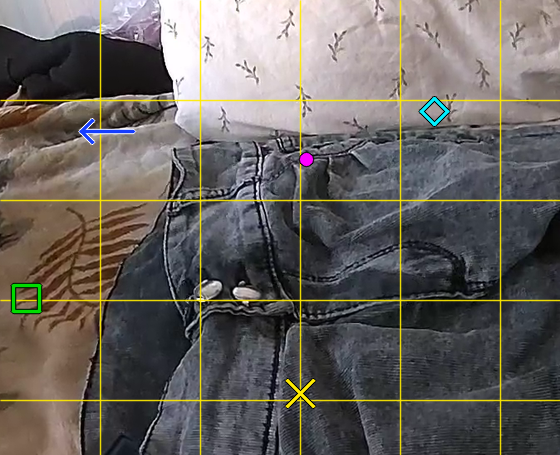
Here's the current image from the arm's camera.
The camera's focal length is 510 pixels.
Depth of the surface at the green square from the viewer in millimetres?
346

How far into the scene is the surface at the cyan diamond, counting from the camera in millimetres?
395

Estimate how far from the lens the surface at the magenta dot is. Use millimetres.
339

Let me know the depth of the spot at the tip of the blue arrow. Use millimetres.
510

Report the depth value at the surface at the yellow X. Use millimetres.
198

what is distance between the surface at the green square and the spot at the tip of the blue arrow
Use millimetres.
226

